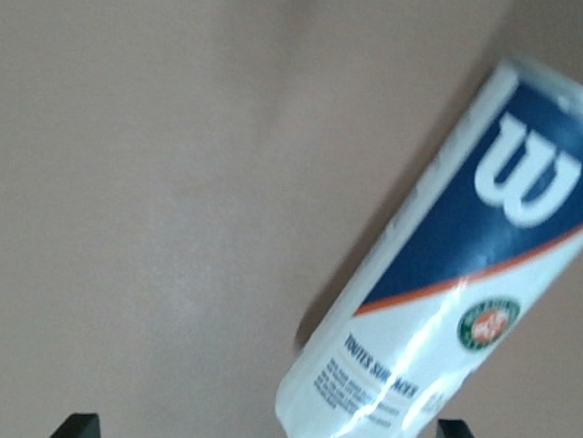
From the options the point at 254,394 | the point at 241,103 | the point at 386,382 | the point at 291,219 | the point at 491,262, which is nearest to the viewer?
the point at 491,262

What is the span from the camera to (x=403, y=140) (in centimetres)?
28.2

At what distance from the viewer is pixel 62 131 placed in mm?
291

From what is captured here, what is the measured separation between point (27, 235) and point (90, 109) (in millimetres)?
84

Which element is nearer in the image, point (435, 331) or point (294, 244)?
point (435, 331)

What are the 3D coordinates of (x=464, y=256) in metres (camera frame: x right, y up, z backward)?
(0.070, -0.015, -0.228)

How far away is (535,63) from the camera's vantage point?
26.3cm

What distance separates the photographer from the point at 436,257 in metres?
0.234

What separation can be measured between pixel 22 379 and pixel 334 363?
0.212m

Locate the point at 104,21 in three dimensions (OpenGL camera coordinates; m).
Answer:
(-0.087, 0.092, -0.268)

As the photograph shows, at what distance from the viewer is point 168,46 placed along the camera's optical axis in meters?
0.271

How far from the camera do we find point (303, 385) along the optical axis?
0.281m

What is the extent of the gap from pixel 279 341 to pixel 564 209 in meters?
0.180

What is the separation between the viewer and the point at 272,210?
301 millimetres

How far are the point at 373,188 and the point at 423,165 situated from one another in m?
0.028

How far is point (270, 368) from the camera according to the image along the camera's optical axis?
1.120 feet

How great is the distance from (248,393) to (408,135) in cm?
18.4

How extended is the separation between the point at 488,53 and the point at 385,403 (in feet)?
0.551

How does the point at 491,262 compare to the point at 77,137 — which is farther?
the point at 77,137

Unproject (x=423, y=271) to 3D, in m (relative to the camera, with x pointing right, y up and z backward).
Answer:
(0.056, -0.022, -0.238)

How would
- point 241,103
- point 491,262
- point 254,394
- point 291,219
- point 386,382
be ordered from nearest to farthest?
point 491,262 < point 386,382 < point 241,103 < point 291,219 < point 254,394

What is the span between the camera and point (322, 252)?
309 millimetres
